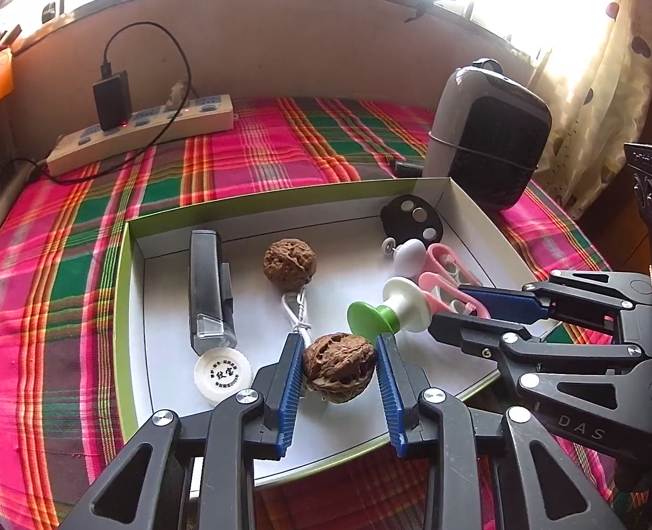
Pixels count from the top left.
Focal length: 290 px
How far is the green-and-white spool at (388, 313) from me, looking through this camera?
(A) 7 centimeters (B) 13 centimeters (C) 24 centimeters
B
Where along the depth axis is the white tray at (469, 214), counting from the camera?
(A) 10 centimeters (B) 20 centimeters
B
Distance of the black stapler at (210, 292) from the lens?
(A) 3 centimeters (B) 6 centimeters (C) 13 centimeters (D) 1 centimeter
C
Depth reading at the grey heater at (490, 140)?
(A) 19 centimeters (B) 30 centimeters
A
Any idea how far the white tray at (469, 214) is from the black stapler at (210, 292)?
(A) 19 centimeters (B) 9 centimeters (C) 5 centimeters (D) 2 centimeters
A
